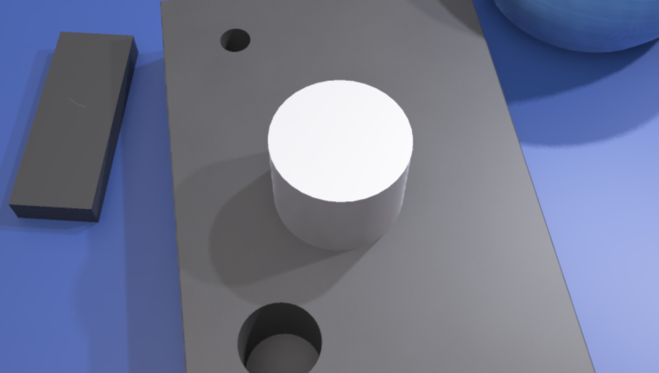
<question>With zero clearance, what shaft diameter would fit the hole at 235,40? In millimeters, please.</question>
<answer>11</answer>
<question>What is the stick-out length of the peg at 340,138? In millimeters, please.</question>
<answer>33</answer>
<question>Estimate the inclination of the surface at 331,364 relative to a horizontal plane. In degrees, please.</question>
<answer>0</answer>
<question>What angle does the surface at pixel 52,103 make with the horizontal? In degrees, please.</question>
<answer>0</answer>
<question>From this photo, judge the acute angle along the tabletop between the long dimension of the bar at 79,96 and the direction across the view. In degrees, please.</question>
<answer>86</answer>
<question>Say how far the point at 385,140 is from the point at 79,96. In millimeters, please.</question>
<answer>138</answer>
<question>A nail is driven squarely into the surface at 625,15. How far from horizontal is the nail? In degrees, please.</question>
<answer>11</answer>
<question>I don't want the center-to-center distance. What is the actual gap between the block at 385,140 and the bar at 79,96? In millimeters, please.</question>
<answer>15</answer>
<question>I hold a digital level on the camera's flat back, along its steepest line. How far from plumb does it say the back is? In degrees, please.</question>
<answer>60</answer>
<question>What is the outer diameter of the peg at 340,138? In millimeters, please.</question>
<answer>43</answer>
